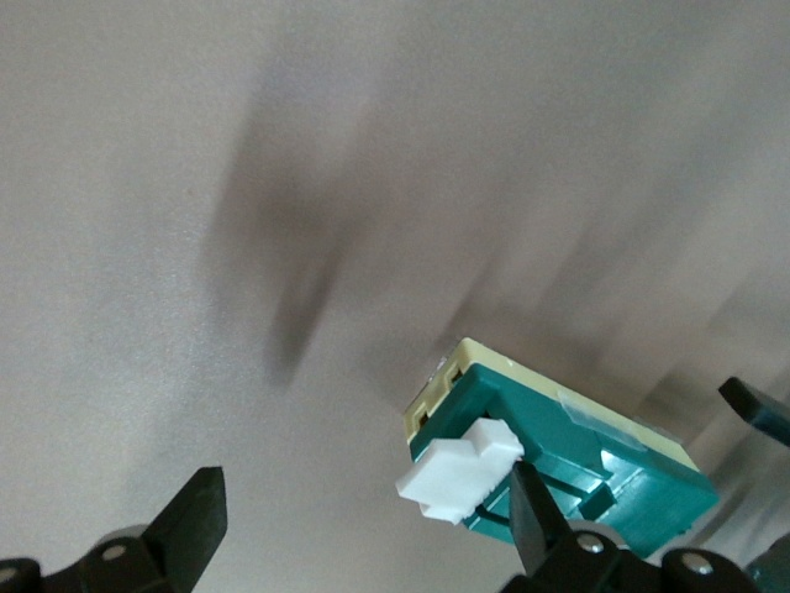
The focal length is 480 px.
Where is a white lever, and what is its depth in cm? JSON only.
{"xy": [461, 476], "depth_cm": 14.4}
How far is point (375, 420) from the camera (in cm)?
18.9
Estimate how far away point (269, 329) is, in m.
0.167
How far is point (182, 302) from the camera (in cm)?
15.9
